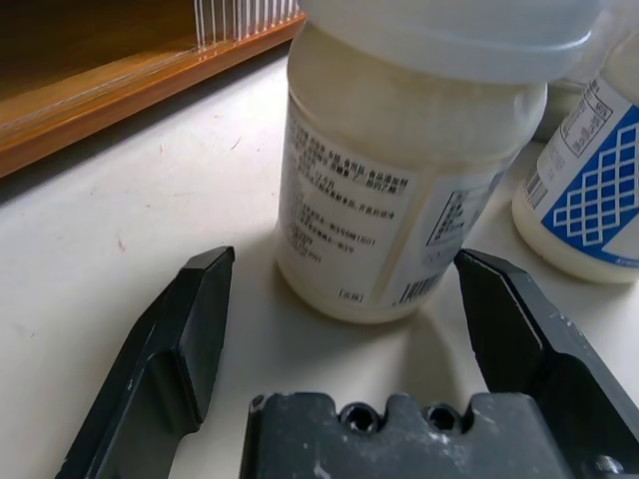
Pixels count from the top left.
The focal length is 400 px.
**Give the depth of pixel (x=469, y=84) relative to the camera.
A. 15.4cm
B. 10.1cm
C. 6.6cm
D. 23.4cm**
C

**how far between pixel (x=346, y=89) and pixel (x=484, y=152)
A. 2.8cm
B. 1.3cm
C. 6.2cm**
A

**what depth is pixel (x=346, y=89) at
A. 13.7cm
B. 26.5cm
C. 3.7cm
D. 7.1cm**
D

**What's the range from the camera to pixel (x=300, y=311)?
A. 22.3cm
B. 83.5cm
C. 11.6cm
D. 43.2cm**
C

